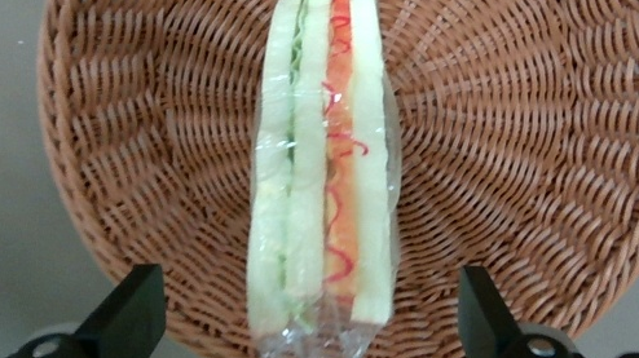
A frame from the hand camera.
I can touch the basket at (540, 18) with my fingertips by moving 104 millimetres right, 84 millimetres up and 96 millimetres forward.
